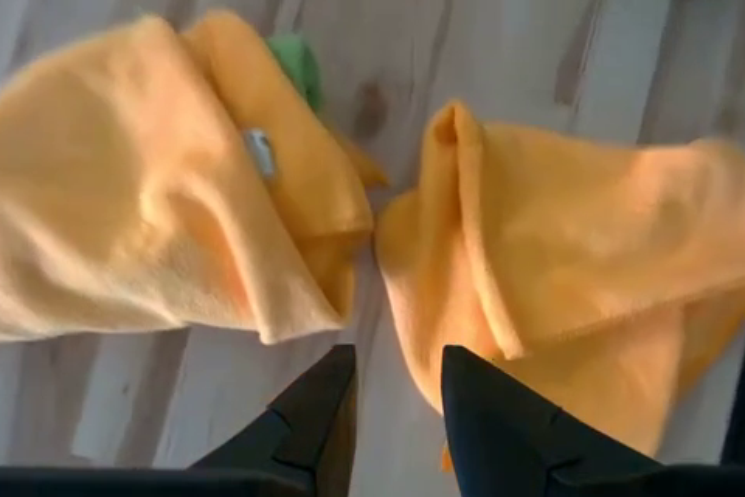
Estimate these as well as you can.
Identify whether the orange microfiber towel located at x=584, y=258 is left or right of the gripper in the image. right
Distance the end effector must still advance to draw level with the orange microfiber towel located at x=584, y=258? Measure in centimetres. 15.8
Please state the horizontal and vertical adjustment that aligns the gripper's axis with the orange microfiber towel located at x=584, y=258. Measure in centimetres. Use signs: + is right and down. [10.8, 2.2]
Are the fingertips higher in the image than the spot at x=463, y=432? yes
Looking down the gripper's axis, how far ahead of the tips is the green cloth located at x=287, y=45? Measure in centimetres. 16.9
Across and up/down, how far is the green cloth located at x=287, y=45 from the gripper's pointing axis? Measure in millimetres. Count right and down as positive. [-45, -81]
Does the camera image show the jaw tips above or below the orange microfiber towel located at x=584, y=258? below
